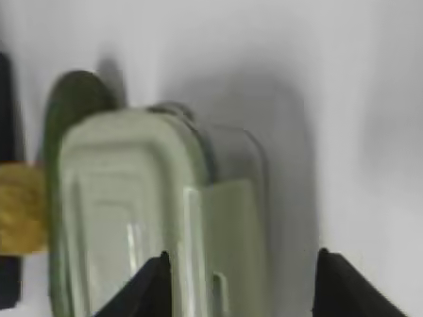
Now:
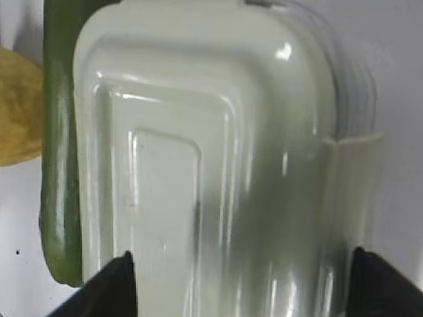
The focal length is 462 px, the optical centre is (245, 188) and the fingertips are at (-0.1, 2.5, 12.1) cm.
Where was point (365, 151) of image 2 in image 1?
[231, 193]
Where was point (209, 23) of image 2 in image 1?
[127, 127]
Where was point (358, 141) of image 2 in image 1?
[223, 186]
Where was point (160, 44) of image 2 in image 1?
[102, 145]
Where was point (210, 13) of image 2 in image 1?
[128, 121]
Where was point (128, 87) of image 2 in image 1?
[88, 176]
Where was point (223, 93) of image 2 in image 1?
[138, 169]
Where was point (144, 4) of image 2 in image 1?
[94, 121]
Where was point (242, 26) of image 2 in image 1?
[144, 126]
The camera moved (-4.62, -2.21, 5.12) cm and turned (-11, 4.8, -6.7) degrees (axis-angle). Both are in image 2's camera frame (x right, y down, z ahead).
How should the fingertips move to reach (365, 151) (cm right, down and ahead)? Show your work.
Same point in image 1: (231, 193)
Lens distortion: small
Corrected for the turn = (231, 193) rotated by (11, -4.8, 6.7) degrees = (196, 99)
Disparity in x = 196 - 365 = -169 px
Pixels from centre = 196 - 245 = -49 px
Depth = (focal length * move right - pixels from centre * move ahead) / disparity = (462 * (-4.62) - (-49) * 5.12) / (-169) = (-2134.44 - (-250.88)) / (-169) = -1883.56 / (-169) = 11.1 cm
Right of the camera = (x - centre x) * depth / focal length = (365 - 245) * 11.1 / 462 = 2.9 cm
Down from the camera = (y - centre y) * depth / focal length = (151 - 188) * 11.1 / 462 = -0.9 cm
Offset = (right, down, depth) - fingertips = (2.9, -0.9, 11.1) - (-0.1, 2.5, 12.1) = (3.0, -3.4, -1.0) cm
Between the fingers? no
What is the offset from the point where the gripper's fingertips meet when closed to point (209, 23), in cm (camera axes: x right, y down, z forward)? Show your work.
Same point in image 1: (127, 127)
Lens distortion: small
Corrected for the turn = (127, 127) rotated by (11, -4.8, 6.7) degrees = (92, 13)
Disparity in x = 92 - 209 = -117 px
Pixels from centre = 92 - 245 = -153 px
Depth = (focal length * move right - pixels from centre * move ahead) / disparity = (462 * (-4.62) - (-153) * 5.12) / (-117) = (-2134.44 - (-783.36)) / (-117) = -1351.08 / (-117) = 11.5 cm
Right of the camera = (x - centre x) * depth / focal length = (209 - 245) * 11.5 / 462 = -0.9 cm
Down from the camera = (y - centre y) * depth / focal length = (23 - 188) * 11.5 / 462 = -4.1 cm
Offset = (right, down, depth) - fingertips = (-0.9, -4.1, 11.5) - (-0.1, 2.5, 12.1) = (-0.8, -6.6, -0.6) cm
Between the fingers? no
